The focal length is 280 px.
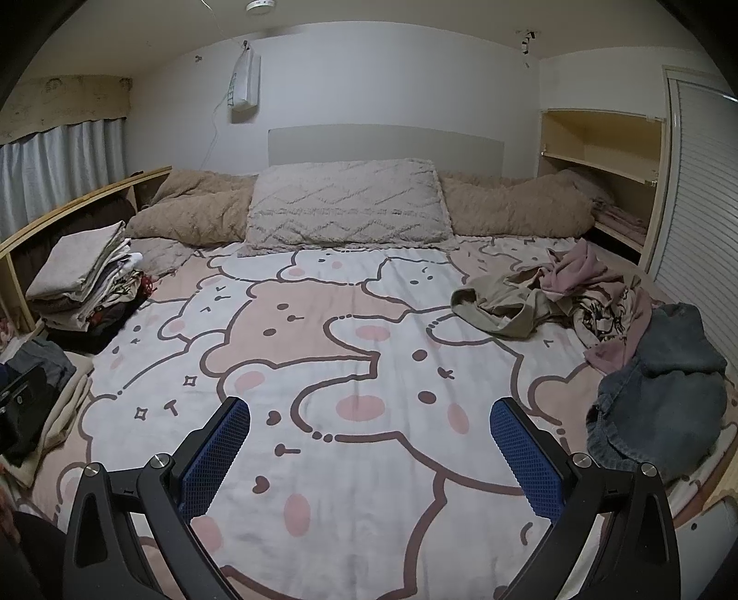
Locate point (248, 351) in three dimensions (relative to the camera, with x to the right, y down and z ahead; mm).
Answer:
(-207, 61, 443)

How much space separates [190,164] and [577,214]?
1.791 metres

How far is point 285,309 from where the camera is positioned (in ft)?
1.823

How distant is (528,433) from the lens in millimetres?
79

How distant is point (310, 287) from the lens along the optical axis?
24.72 inches

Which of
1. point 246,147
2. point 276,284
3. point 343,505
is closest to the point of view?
point 343,505

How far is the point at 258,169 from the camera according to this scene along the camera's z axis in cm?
113.7

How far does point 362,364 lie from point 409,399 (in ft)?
0.314

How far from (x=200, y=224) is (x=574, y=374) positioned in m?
1.072

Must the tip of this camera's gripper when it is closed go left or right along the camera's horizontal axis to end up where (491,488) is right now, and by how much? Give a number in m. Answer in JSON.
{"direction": "right", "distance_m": 0.127}

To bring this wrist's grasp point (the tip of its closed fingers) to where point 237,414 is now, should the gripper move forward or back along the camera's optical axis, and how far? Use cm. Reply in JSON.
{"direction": "back", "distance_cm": 3.5}

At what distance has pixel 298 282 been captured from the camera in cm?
65.1

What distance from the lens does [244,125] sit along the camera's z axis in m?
1.006

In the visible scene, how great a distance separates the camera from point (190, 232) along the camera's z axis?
0.782 meters

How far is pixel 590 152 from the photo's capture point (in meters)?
1.020

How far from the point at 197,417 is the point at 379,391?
260 millimetres

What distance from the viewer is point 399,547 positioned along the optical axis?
0.199 meters

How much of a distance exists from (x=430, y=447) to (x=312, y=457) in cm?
13.5

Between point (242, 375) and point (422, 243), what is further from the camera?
point (422, 243)

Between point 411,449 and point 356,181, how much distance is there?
836 millimetres

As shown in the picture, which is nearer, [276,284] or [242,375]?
[242,375]

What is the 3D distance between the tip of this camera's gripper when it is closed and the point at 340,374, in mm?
284

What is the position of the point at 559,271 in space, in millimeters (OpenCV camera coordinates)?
(387, -90, 488)

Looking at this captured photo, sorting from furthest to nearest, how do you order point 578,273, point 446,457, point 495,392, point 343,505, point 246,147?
1. point 246,147
2. point 578,273
3. point 495,392
4. point 446,457
5. point 343,505

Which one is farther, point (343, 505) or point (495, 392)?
point (495, 392)

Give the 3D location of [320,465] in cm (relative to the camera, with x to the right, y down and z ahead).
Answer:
(-5.6, 16.5, 28.0)

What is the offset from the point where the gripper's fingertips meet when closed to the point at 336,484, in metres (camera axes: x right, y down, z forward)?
(-0.037, 0.142, 0.130)
